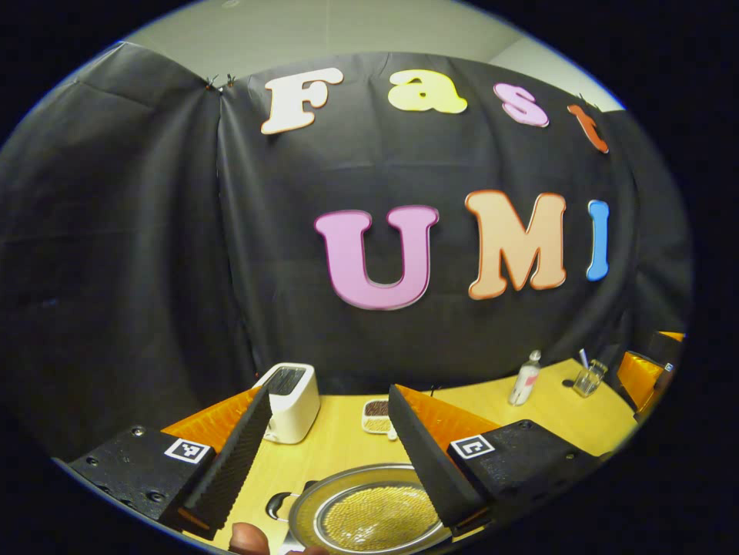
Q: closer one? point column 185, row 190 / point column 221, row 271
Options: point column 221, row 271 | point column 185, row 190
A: point column 185, row 190
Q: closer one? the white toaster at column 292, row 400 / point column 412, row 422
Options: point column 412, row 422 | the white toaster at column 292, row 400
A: point column 412, row 422
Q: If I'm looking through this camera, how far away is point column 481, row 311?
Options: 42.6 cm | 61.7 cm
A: 61.7 cm
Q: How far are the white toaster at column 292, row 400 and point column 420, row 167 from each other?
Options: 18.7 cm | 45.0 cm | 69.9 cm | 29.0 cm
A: 69.9 cm
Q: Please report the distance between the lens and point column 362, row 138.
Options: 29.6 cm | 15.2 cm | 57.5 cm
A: 57.5 cm
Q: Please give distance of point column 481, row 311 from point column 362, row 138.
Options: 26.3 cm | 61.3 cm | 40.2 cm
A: 61.3 cm
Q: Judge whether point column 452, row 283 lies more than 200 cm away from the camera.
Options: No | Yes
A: No
